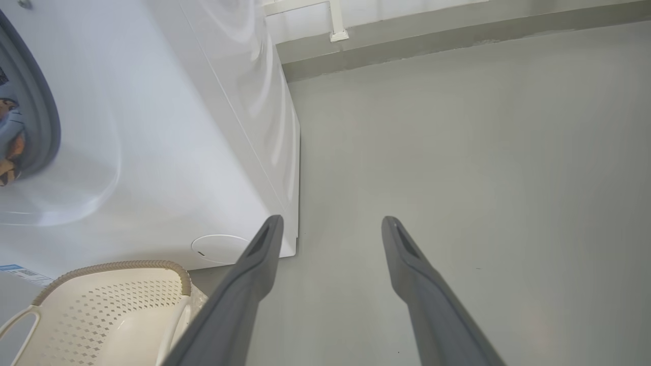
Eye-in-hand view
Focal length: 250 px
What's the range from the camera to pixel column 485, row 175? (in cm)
53.9 cm

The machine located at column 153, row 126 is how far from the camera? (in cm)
24.6 cm

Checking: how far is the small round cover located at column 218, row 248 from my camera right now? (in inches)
17.0 in

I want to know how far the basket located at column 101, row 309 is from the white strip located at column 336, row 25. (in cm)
114.1 cm

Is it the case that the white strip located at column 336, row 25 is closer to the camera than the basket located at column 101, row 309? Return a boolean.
false

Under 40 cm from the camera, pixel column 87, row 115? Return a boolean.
true

